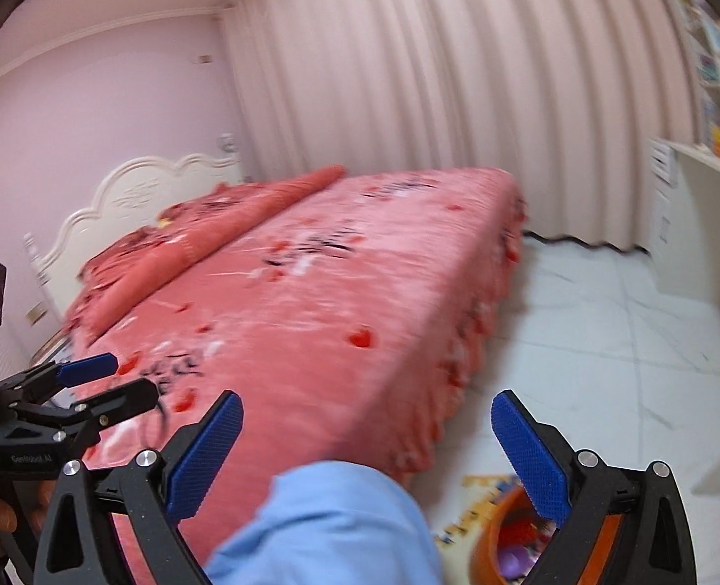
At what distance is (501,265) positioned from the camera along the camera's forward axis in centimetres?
94.8

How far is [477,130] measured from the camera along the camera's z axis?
1460 millimetres

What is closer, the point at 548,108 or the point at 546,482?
the point at 546,482

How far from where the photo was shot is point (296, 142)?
7.157 ft

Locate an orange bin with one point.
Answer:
[490, 563]

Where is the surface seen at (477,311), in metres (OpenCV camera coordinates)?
(0.311, 0.048, 0.768)

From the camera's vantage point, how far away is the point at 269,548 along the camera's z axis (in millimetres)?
191

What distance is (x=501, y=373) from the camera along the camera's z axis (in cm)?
92.4

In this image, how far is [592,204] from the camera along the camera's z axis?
1.309 metres

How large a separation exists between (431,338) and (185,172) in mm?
2367

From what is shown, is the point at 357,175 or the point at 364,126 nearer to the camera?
the point at 364,126

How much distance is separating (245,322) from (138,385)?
0.457m

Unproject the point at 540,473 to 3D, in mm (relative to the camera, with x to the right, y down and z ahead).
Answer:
(57, 56, 72)

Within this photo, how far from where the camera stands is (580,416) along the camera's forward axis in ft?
2.234

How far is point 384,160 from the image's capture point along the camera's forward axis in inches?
75.38

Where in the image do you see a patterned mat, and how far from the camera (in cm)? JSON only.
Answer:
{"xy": [474, 508], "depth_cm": 55.5}

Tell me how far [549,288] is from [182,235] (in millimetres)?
1624

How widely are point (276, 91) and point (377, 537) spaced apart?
2625mm

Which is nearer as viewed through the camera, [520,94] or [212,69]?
[520,94]

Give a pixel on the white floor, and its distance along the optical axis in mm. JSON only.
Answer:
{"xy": [603, 349], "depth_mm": 848}
